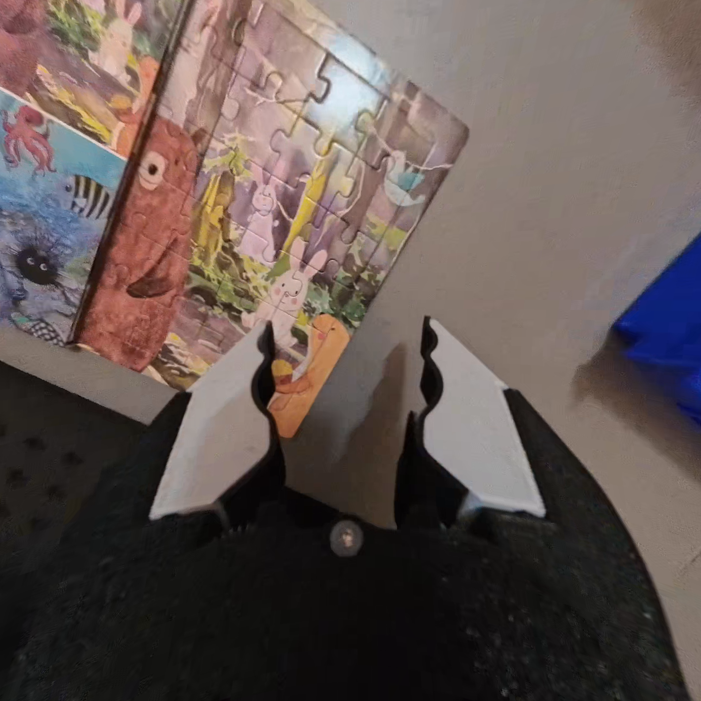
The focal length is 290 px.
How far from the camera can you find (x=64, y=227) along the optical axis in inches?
6.24

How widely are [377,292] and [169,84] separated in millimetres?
147

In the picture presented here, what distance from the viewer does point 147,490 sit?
63 mm

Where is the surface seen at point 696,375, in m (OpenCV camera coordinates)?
(0.176, 0.013, 0.150)

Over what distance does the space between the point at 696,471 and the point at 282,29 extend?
0.413 meters

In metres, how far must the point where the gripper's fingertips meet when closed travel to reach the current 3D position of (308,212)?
0.068

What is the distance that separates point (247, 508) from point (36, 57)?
0.736 feet

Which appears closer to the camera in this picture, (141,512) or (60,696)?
(60,696)

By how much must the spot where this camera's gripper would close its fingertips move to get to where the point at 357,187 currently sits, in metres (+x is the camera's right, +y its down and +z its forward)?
(0.005, -0.076, 0.012)

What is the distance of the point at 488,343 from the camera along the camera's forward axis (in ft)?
0.642

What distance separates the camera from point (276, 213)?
16.4cm

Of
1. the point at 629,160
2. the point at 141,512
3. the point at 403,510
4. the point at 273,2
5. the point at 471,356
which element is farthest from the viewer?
the point at 403,510

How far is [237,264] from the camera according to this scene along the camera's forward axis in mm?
170

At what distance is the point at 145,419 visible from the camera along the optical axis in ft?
0.633

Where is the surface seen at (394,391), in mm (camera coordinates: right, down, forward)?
(30, 28, 200)

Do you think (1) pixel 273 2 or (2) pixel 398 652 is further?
(1) pixel 273 2

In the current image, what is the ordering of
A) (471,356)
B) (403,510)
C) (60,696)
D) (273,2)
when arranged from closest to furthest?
(60,696), (471,356), (273,2), (403,510)

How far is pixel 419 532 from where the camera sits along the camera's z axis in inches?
2.05

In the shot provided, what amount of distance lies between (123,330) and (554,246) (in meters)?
0.266

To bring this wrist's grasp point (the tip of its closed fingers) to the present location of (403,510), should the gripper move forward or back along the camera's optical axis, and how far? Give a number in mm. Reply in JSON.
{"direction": "forward", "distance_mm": 73}

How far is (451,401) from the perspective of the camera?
3.38 inches

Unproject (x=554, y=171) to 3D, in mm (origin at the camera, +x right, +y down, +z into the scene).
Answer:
(117, -103, 169)

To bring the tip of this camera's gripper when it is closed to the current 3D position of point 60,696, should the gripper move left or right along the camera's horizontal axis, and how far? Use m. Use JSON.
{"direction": "left", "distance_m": 0.036}

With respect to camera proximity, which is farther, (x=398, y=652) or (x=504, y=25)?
(x=504, y=25)

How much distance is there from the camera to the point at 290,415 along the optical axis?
0.199 meters

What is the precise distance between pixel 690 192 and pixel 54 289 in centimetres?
37.9

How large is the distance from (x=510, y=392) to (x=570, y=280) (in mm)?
147
